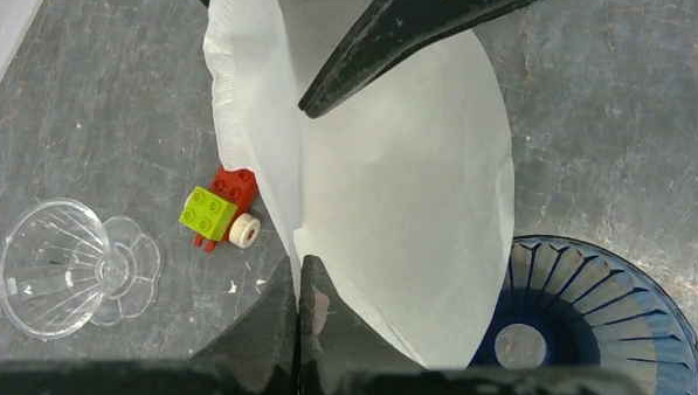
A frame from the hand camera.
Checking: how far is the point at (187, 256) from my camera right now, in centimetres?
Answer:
Roughly 42.9 centimetres from the viewpoint.
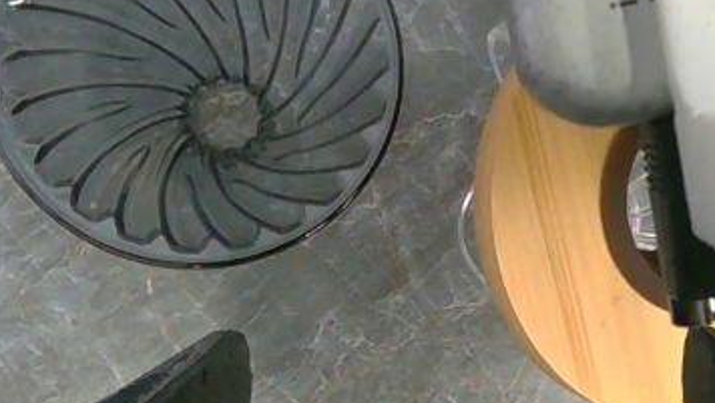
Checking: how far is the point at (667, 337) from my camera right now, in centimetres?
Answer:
Roughly 21.5 centimetres from the viewpoint.
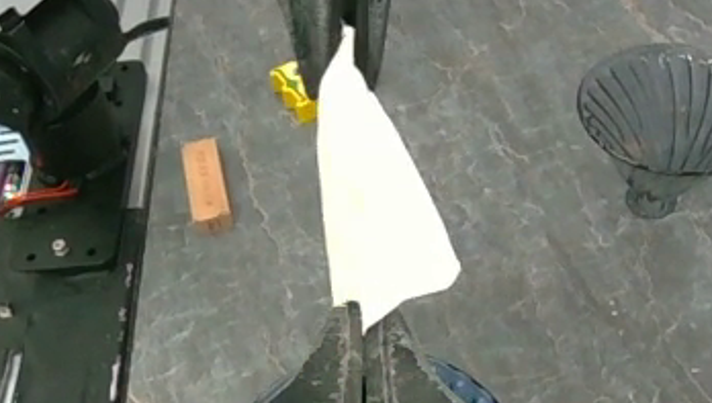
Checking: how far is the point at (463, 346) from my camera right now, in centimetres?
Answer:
Roughly 51.6 centimetres from the viewpoint.
